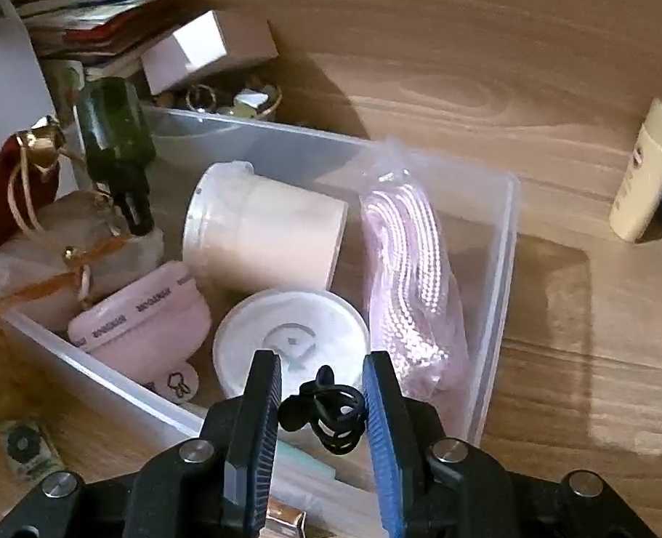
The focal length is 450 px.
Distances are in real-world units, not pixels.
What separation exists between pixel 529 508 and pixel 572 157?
0.300 metres

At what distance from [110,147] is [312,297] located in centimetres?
13.6

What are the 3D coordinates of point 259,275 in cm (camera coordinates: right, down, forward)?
(-3.2, 0.3, 19.8)

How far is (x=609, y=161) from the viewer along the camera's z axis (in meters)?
0.285

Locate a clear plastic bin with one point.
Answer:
(498,238)

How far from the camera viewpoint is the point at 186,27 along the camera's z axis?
253 millimetres

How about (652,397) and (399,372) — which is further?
(652,397)

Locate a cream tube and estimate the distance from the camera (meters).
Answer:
[648, 179], 0.233 meters

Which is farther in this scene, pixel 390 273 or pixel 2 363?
pixel 2 363

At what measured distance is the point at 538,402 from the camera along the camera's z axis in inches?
7.60

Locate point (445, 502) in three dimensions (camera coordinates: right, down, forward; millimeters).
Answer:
(20, 40, 67)

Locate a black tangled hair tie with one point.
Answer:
(324,415)

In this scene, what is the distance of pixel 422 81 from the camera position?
0.985ft

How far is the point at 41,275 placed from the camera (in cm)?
15.5

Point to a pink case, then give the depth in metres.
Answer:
(142, 318), 0.158 metres

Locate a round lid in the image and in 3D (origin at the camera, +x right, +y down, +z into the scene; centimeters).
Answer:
(288,332), at (-1.7, 2.6, 18.5)

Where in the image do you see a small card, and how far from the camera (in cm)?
(22, 444), 15.9 cm

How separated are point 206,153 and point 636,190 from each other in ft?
0.917

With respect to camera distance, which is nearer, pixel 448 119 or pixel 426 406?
pixel 426 406

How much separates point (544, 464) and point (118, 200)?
9.77 inches

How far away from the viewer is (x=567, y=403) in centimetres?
19.1

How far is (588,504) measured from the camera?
5.9 cm

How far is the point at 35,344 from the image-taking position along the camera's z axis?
0.135 metres
